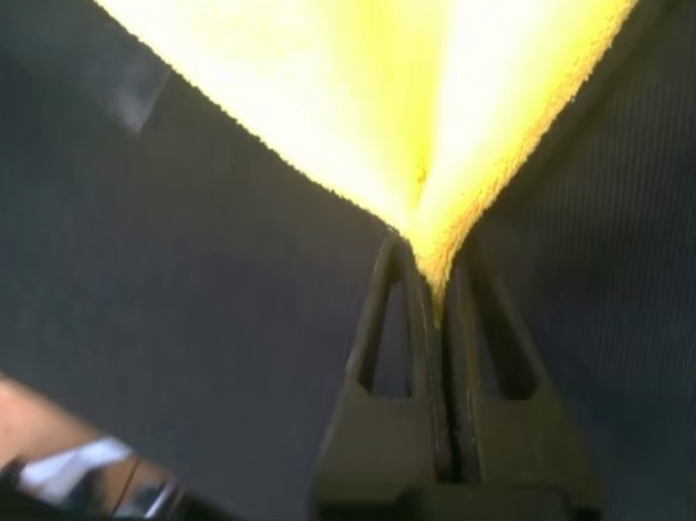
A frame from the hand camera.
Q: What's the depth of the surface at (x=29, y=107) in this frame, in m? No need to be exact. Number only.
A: 0.17
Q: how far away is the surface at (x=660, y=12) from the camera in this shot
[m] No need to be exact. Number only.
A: 0.12
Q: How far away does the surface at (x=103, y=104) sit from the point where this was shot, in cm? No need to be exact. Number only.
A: 16
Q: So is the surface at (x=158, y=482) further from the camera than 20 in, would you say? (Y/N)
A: N
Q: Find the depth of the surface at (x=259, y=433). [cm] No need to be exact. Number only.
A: 20
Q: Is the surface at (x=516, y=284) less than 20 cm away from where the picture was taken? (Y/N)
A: Y
